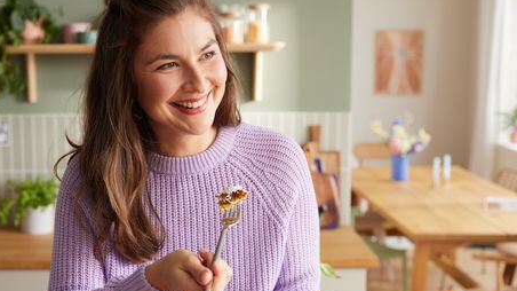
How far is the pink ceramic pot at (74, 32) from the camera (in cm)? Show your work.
Opposite edges: (62, 28), (91, 28)
Physical size ≈ 11.9 cm
Size in pixels = 91 − 62 = 29 px
Focal length ≈ 760 px
Distance from the camera = focal length × physical size / size in pixels = 760 × 11.9 / 29 = 311.9 cm
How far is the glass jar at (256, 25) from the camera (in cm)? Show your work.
Opposite edges: (258, 3), (258, 43)
Physical size ≈ 16.3 cm
Size in pixels = 43 − 3 = 40 px
Distance from the camera = focal length × physical size / size in pixels = 760 × 16.3 / 40 = 309.7 cm
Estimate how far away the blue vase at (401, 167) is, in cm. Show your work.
Opposite edges: (400, 154), (400, 181)
Physical size ≈ 16.9 cm
Size in pixels = 181 − 154 = 27 px
Distance from the camera = focal length × physical size / size in pixels = 760 × 16.9 / 27 = 475.7 cm
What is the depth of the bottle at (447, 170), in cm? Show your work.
Opposite edges: (447, 153), (446, 183)
Physical size ≈ 17.7 cm
Size in pixels = √((447 − 446)² + (183 − 153)²) = 30 px
Distance from the camera = focal length × physical size / size in pixels = 760 × 17.7 / 30 = 448.4 cm
